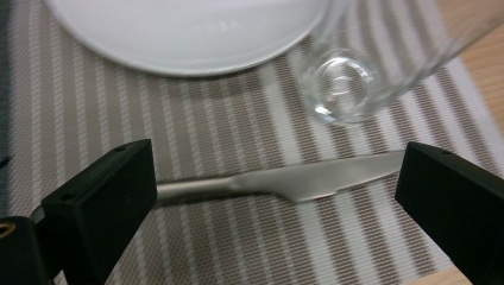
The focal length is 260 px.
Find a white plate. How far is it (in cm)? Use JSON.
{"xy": [188, 38], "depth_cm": 16.9}
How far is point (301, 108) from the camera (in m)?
0.17
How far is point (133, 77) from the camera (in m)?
0.17
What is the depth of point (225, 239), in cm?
14.3
